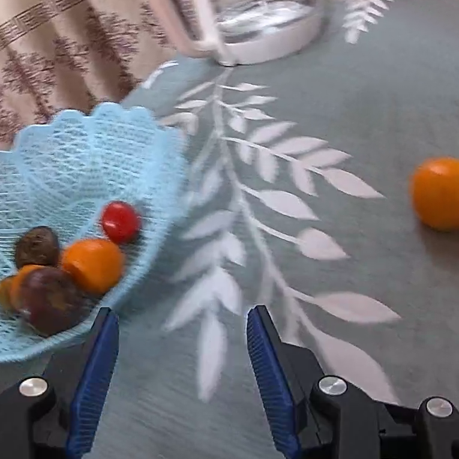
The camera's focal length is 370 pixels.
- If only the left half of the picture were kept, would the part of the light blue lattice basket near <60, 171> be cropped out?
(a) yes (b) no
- b
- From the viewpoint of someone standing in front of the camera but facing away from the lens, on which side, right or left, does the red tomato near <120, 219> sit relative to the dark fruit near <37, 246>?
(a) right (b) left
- a
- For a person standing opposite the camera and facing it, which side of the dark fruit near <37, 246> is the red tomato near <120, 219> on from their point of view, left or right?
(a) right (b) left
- b
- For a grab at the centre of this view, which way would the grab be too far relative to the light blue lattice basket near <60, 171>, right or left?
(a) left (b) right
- b
